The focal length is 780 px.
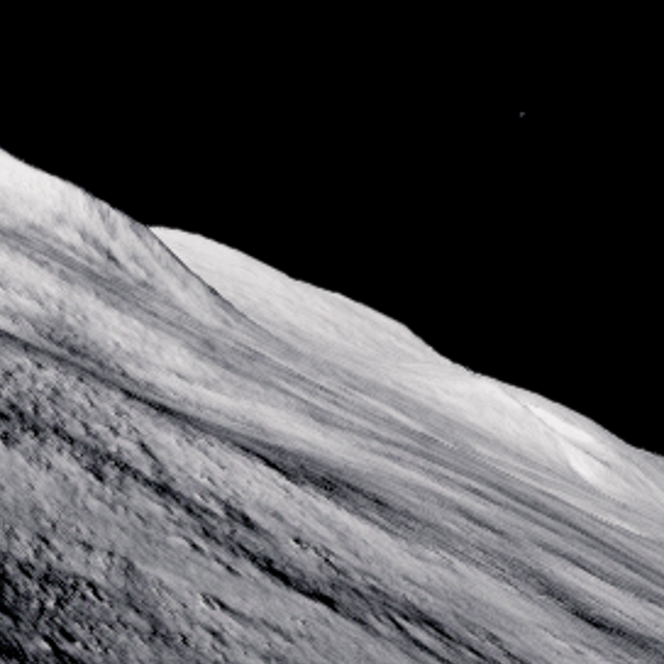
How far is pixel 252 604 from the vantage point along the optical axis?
24.8 metres

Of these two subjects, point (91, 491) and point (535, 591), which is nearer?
point (91, 491)

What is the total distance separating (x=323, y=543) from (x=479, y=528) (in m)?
33.3

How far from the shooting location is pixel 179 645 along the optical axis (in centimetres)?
1945

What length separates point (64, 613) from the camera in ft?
59.5

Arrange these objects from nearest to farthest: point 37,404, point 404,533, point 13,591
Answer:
point 13,591, point 37,404, point 404,533

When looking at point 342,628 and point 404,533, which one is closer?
point 342,628

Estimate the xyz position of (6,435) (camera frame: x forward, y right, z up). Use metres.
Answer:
(29.45, -12.41, -3.77)

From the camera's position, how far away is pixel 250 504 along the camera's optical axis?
124 ft

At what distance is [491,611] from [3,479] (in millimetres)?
24617

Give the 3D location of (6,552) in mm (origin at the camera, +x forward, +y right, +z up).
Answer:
(20023, -8242, -5370)

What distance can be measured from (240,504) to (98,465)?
7.55 metres

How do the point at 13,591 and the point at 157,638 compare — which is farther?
the point at 157,638

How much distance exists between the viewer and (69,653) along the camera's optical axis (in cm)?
1646

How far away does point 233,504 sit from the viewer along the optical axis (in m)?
36.2

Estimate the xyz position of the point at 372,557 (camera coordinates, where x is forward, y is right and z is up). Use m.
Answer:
(39.25, 1.56, -10.10)

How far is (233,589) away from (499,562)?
33.4 m

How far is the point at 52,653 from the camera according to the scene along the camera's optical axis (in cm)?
1614

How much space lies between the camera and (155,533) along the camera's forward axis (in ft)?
89.8

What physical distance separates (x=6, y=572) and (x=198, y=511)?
1380 cm

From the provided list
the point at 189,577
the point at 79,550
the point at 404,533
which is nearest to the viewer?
the point at 79,550

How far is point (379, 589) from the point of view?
34189 millimetres

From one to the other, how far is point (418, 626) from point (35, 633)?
18.1 meters
